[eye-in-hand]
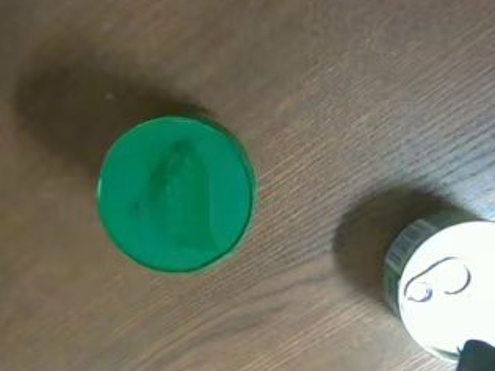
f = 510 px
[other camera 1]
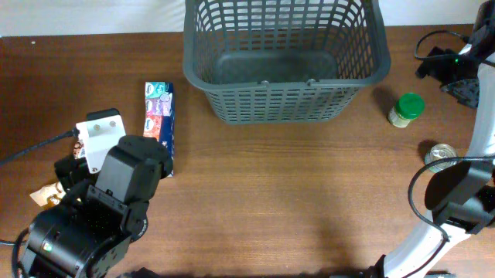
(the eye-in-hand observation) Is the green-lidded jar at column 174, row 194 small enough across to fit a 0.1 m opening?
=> yes
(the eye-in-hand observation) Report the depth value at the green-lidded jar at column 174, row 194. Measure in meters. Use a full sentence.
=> The distance between the camera and the green-lidded jar at column 174, row 194 comes out to 0.209 m.
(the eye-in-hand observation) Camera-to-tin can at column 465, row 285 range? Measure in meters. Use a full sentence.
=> The distance between the lens and the tin can at column 465, row 285 is 0.259 m.
